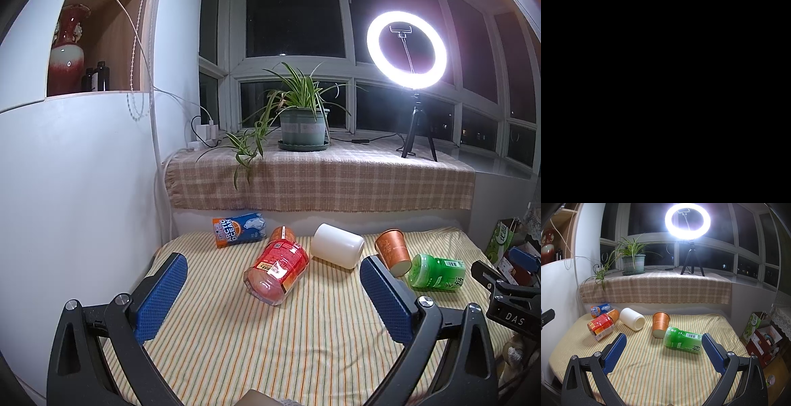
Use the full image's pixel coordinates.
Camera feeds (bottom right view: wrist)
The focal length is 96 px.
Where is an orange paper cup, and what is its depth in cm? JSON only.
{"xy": [660, 326], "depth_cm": 32.2}
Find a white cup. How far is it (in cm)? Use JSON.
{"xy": [633, 319], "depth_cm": 34.8}
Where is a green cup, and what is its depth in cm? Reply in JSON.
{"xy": [682, 340], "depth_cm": 26.5}
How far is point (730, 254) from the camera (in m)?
0.97
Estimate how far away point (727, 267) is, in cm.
106.8
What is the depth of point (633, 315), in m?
0.36
